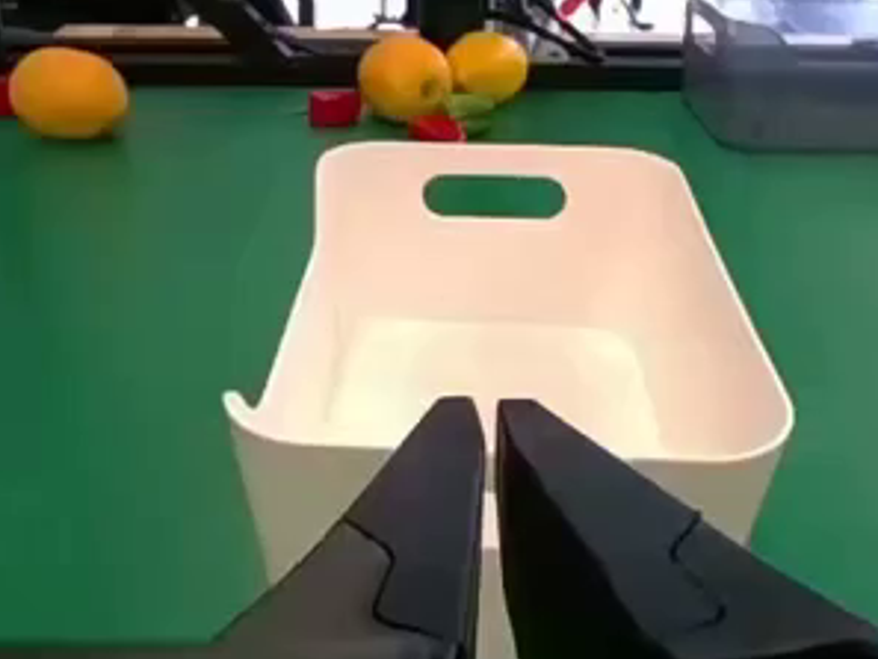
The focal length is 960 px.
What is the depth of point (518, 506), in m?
0.093
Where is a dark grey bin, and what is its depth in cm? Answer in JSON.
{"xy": [829, 69], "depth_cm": 57.4}
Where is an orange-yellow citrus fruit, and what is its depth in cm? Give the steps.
Position in the image: (489, 57)
Opposite edges: (449, 50), (524, 77)
Span in the image = sqrt((524 - 449)^2 + (77 - 50)^2) = 80 px
Actual span ≈ 5.4 cm
Depth = focal length * actual span / span in the image = 960 * 5.4 / 80 = 64.8 cm
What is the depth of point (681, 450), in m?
0.319
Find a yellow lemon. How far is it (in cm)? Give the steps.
Position in the image: (69, 90)
Opposite edges: (10, 93), (125, 93)
Span in the image = 125 - 10 = 115 px
Actual span ≈ 7.0 cm
Depth = focal length * actual span / span in the image = 960 * 7.0 / 115 = 58.4 cm
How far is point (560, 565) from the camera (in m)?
0.081
